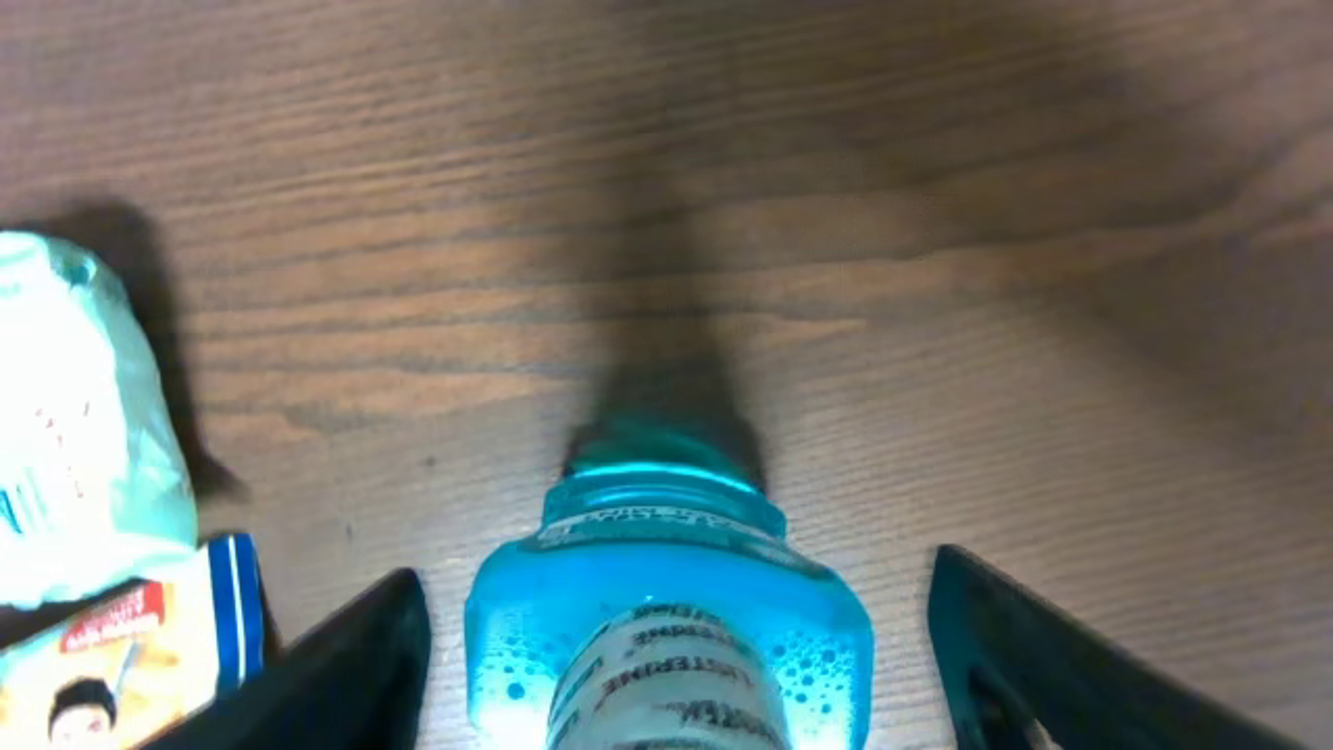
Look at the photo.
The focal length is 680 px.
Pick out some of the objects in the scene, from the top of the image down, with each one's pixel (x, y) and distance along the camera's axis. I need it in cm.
- light green plastic packet: [96, 490]; 20.2 cm
- blue plastic bottle: [521, 640]; 10.6 cm
- blue and yellow packet: [121, 671]; 21.3 cm

